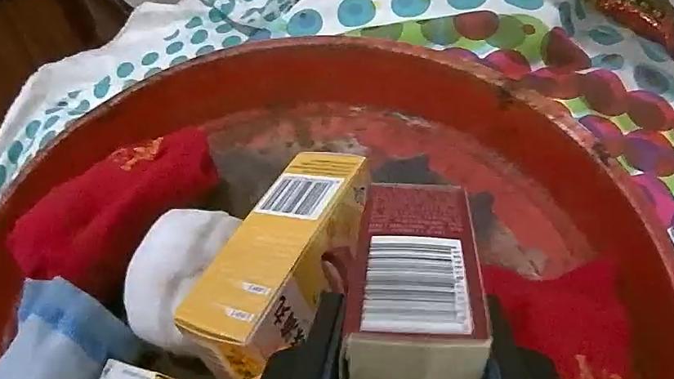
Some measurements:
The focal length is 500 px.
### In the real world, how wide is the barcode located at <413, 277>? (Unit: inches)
approx. 0.8 inches

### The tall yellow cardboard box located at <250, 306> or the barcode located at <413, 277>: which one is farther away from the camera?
the tall yellow cardboard box

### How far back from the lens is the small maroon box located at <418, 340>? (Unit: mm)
approx. 90 millimeters

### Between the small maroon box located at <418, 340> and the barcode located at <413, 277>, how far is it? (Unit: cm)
approx. 1.7 centimeters

